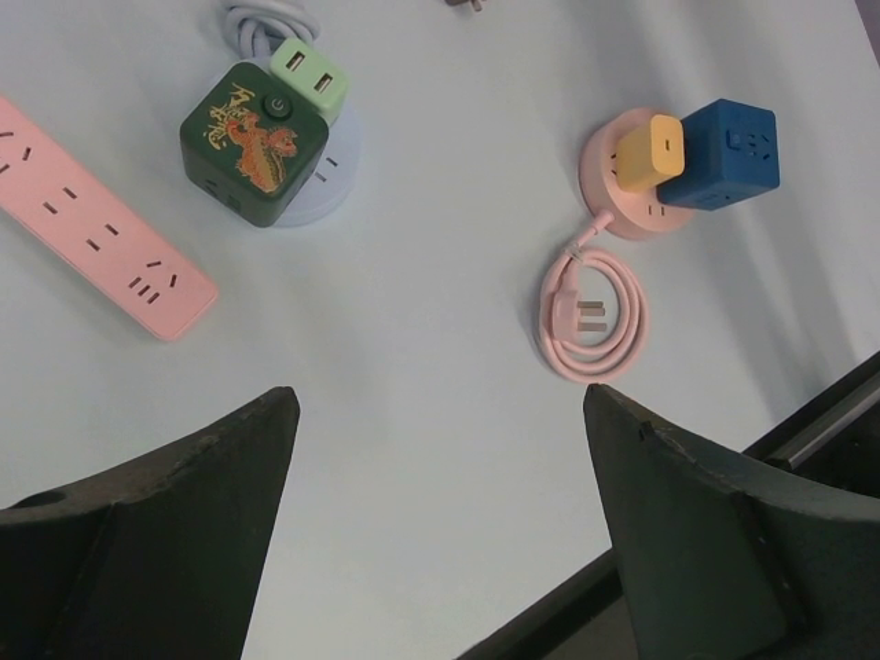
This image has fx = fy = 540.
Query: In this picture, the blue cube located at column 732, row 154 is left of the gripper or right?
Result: Right
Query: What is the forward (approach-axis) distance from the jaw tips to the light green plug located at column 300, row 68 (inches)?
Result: 8.4 inches
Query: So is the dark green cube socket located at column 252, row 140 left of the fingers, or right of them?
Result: Left
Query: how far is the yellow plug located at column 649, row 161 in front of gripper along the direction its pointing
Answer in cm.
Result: 25.2 centimetres
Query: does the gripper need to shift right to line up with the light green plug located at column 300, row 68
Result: No
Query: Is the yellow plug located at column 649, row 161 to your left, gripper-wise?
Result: No
